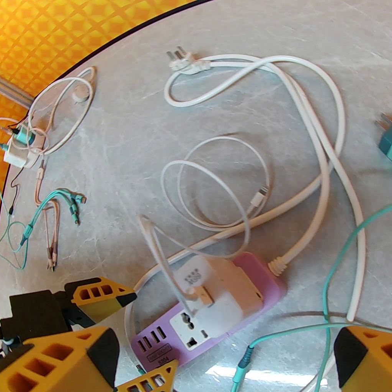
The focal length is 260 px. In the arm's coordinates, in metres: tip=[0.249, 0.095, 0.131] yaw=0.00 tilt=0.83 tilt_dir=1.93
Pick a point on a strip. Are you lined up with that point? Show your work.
Strip: at (258, 276)
Spot straight below the gripper: (277, 307)
Gap right in the image ~ -0.010 m
Gap up in the image ~ 0.027 m
Image right, in the arm's axes = (cos(yaw), sin(yaw)) = (cos(0.00), sin(0.00)) = (1.000, 0.000)
Image up, in the arm's axes = (-sin(yaw), cos(yaw)) = (0.000, 1.000)
Move = gap right * image right + gap up * image up = -0.010 * (1.000, 0.000) + 0.027 * (0.000, 1.000) = (-0.010, 0.027) m
Target = tip + move = (0.249, 0.095) + (-0.010, 0.027) = (0.239, 0.122) m
Length of the move = sqrt((-0.010)**2 + 0.027**2) = 0.029 m
Lined up (within 0.02 m)? 0.029 >= 0.02, so no
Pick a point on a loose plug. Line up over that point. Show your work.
Loose plug: at (181, 61)
Spot straight below the gripper: (277, 307)
Gap right in the image ~ -0.091 m
Gap up in the image ~ 0.286 m
Image right, in the arm's axes = (cos(yaw), sin(yaw)) = (cos(0.00), sin(0.00)) = (1.000, 0.000)
Image up, in the arm's axes = (-sin(yaw), cos(yaw)) = (0.000, 1.000)
Move = gap right * image right + gap up * image up = -0.091 * (1.000, 0.000) + 0.286 * (0.000, 1.000) = (-0.091, 0.286) m
Target = tip + move = (0.249, 0.095) + (-0.091, 0.286) = (0.158, 0.381) m
Length of the move = sqrt((-0.091)**2 + 0.286**2) = 0.300 m
Lined up to begin with (within 0.02 m)? 0.300 >= 0.02, so no
